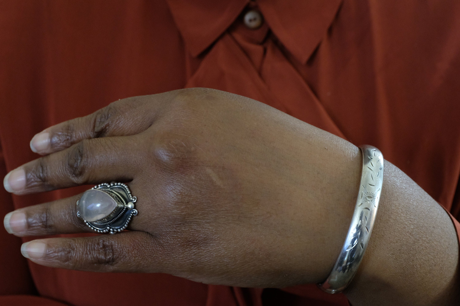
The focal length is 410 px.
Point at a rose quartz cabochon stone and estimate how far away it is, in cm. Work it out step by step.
Pixel: (95, 205)
Edges: (78, 209), (116, 202)
Span in the image = √((116 - 78)² + (209 - 202)²) = 39 px
Actual span ≈ 1.7 cm
Depth = focal length × actual span / span in the image = 410 × 1.7 / 39 = 17.9 cm
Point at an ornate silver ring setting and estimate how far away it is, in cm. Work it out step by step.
Pixel: (107, 207)
Edges: (77, 212), (135, 202)
Span in the image = √((135 - 77)² + (212 - 202)²) = 59 px
Actual span ≈ 2.6 cm
Depth = focal length × actual span / span in the image = 410 × 2.6 / 59 = 18.1 cm
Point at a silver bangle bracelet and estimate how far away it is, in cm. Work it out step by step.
Pixel: (359, 222)
Edges: (337, 292), (378, 150)
Span in the image = √((378 - 337)² + (292 - 150)²) = 148 px
Actual span ≈ 6.5 cm
Depth = focal length × actual span / span in the image = 410 × 6.5 / 148 = 18.0 cm
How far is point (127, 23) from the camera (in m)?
0.251
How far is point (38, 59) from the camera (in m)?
0.250
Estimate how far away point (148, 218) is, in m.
0.180
